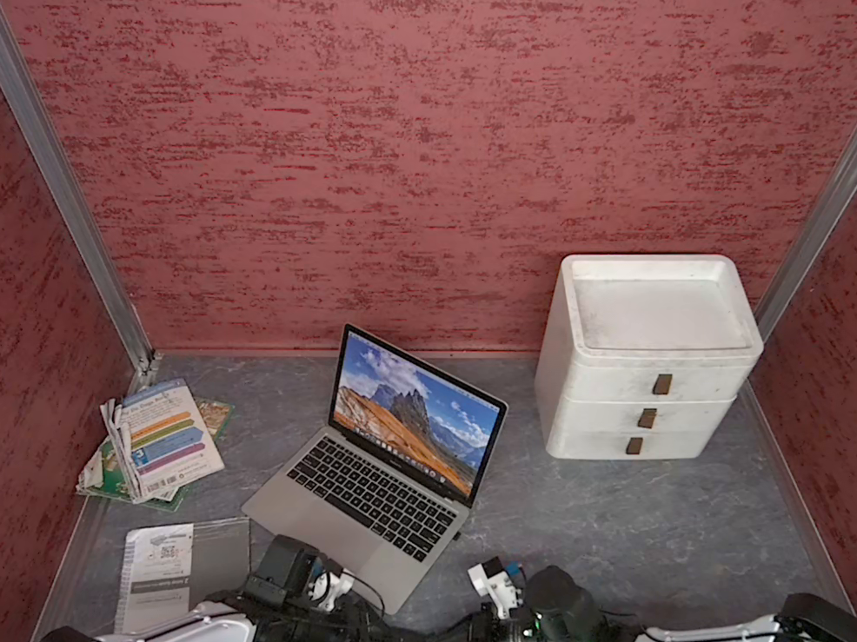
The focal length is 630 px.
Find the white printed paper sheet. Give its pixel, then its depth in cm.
(156, 587), 91.6 cm
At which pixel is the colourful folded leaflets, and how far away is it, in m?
(158, 440), 1.082 m
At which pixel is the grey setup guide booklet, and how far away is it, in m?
(220, 550), 0.956 m
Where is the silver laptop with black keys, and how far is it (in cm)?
(408, 447), 102.3 cm
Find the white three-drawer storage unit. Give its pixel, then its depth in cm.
(637, 357), 89.6 cm
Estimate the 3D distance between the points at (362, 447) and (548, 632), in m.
0.48
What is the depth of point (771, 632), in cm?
50.6
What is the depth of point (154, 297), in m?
1.16
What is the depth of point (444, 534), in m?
0.97
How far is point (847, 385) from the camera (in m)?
0.99
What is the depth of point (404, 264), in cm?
110.6
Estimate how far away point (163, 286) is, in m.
1.15
